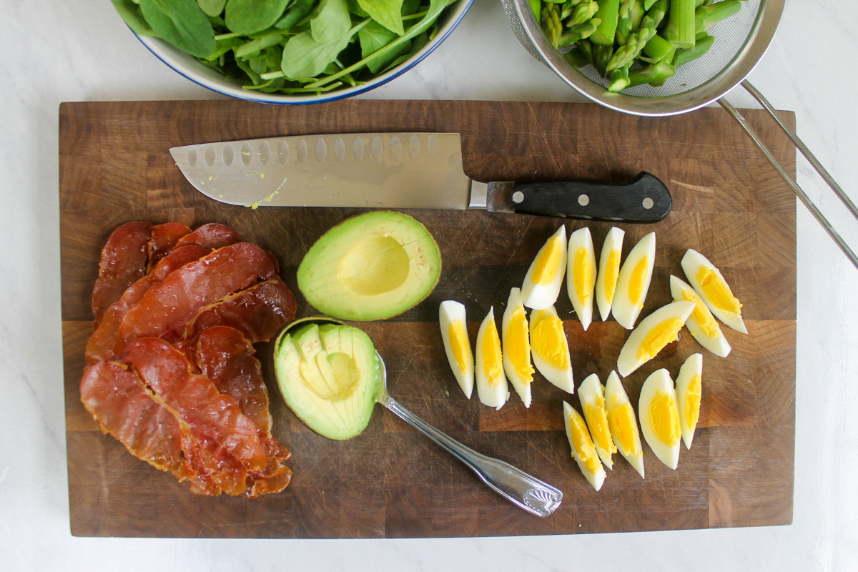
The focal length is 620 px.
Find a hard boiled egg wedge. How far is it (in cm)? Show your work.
Pixel: (516, 347)
Edge pixels: (511, 289), (525, 407)
Apparent size = sqrt((525 - 511)^2 + (407 - 289)^2) = 119 px
True size ≈ 6.8 cm
Depth = focal length * true size / apparent size = 620 * 6.8 / 119 = 35.4 cm
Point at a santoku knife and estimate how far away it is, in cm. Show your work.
Pixel: (396, 177)
Edge pixels: (170, 154), (671, 201)
Apparent size = sqrt((671 - 170)^2 + (201 - 154)^2) = 503 px
True size ≈ 29.0 cm
Depth = focal length * true size / apparent size = 620 * 29.0 / 503 = 35.7 cm
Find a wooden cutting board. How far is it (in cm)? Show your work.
Pixel: (481, 280)
Edge pixels: (64, 311), (790, 337)
Apparent size = sqrt((790 - 64)^2 + (337 - 311)^2) = 726 px
True size ≈ 43.4 cm
Depth = focal length * true size / apparent size = 620 * 43.4 / 726 = 37.1 cm
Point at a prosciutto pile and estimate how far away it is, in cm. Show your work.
Pixel: (189, 355)
Edge pixels: (163, 224), (217, 494)
Apparent size = sqrt((217 - 163)^2 + (494 - 224)^2) = 275 px
True size ≈ 15.4 cm
Depth = focal length * true size / apparent size = 620 * 15.4 / 275 = 34.7 cm
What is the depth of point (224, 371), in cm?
34.7
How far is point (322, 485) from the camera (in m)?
0.36
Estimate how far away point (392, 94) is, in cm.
37.2
